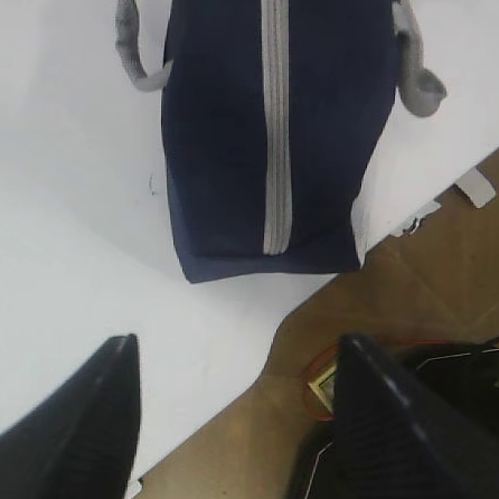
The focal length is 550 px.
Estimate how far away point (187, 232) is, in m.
0.330
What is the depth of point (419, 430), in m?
0.080
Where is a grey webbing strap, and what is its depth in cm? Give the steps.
Location: (423, 91)
Endpoints: (393, 10), (431, 114)
Size in pixels = √((431 − 393)² + (114 − 10)²) = 111 px
Real size ≈ 7.0 cm
Depth = focal length × real size ÷ size in pixels = 550 × 7.0 ÷ 111 = 34.7 cm
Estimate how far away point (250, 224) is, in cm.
31.4
